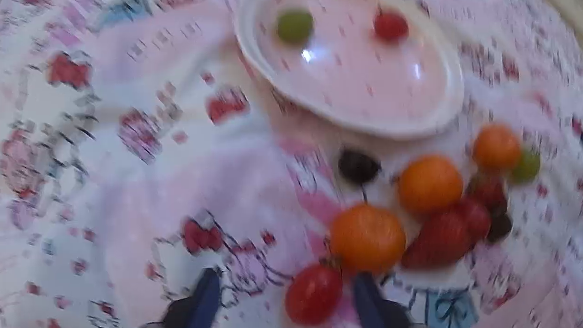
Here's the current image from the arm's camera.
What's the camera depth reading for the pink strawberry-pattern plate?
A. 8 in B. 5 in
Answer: A
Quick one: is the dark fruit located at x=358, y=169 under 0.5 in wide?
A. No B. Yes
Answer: A
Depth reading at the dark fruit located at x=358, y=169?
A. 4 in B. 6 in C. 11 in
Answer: B
